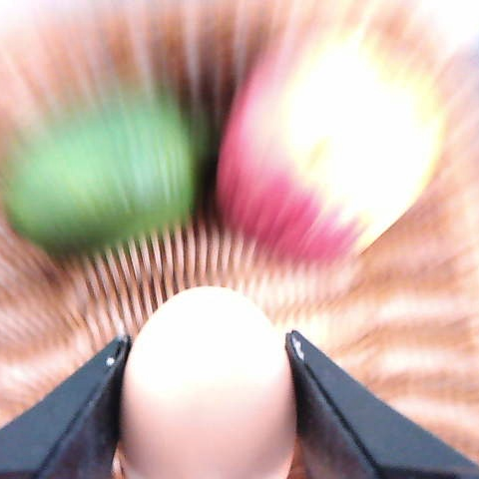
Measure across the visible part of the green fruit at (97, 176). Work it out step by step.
Actual span ≈ 8.0 cm
Edge pixels: (6, 210), (194, 142)
Span in pixels = √((194 - 6)² + (210 - 142)²) = 200 px
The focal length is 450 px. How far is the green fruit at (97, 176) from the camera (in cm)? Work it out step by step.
Depth = focal length × actual span / span in pixels = 450 × 8.0 / 200 = 18.0 cm
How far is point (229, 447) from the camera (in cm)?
9.6
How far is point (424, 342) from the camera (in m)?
0.190
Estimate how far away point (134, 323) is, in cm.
21.9
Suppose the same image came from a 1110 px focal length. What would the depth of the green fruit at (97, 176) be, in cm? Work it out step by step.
Depth = focal length × actual span / span in pixels = 1110 × 8.0 / 200 = 44.4 cm
